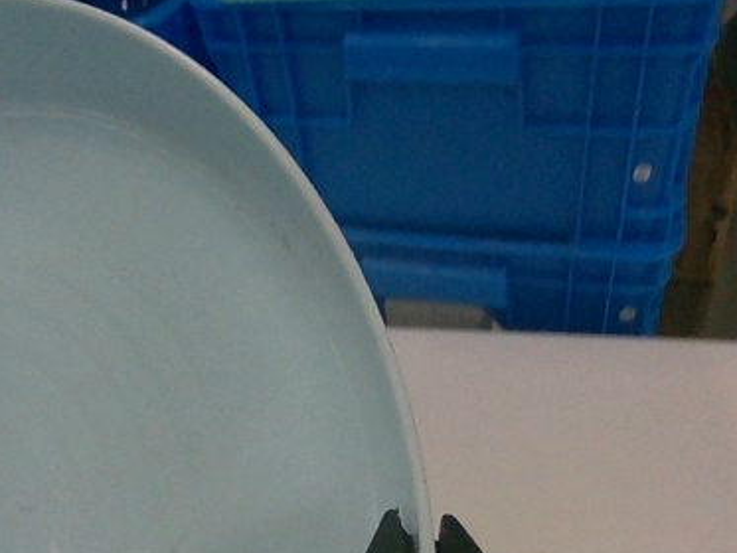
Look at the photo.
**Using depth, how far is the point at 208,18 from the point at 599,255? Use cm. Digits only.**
29.3

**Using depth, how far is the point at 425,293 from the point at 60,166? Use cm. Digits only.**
45.0

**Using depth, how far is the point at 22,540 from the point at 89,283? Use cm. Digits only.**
4.5

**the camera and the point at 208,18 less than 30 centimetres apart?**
No.

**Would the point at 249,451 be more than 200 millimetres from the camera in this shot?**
No.

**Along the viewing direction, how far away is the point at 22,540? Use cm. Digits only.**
12.8

